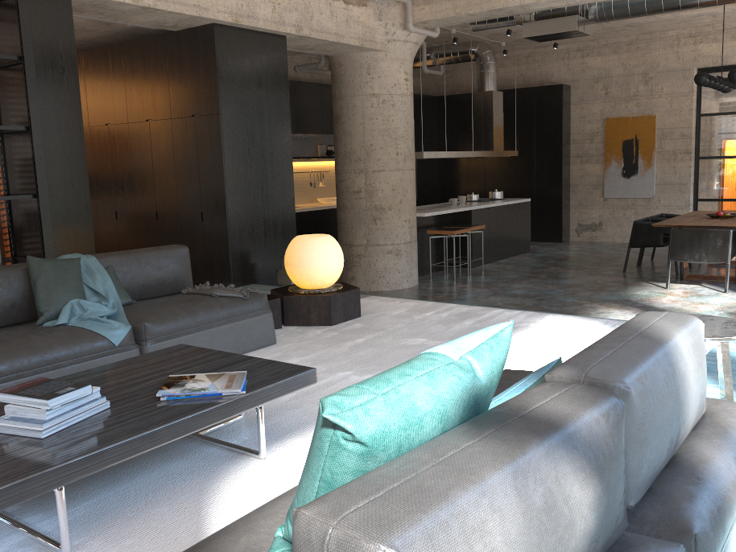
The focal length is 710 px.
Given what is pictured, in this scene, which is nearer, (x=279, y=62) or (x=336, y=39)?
(x=279, y=62)

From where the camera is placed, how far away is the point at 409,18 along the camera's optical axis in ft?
28.1

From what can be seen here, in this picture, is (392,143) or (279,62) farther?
(392,143)

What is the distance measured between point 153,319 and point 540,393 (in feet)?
9.89

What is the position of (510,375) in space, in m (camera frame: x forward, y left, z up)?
(2.68, -0.53, -0.37)

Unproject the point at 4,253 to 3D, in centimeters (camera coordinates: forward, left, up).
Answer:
(593, 299, 18)

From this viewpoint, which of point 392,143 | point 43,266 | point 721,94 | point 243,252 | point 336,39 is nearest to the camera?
point 43,266

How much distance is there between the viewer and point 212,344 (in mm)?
4379

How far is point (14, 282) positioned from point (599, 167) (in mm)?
11757

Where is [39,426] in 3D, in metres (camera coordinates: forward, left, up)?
(2.41, 1.10, -0.51)

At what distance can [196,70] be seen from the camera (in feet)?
23.1

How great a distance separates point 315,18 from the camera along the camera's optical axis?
7743 mm

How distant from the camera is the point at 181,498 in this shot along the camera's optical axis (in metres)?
2.58

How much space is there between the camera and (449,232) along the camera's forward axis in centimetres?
981

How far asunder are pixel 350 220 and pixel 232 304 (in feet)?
16.1

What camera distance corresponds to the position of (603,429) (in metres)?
1.44

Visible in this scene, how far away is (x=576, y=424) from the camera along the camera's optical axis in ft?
4.54

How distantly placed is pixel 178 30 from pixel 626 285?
6098mm

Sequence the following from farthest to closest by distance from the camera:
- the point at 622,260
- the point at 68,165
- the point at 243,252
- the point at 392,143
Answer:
the point at 622,260 → the point at 392,143 → the point at 243,252 → the point at 68,165

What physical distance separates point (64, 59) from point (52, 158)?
777 millimetres

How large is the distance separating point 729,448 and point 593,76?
41.6ft

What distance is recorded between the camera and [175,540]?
2.29m

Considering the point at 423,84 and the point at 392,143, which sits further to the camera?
the point at 423,84
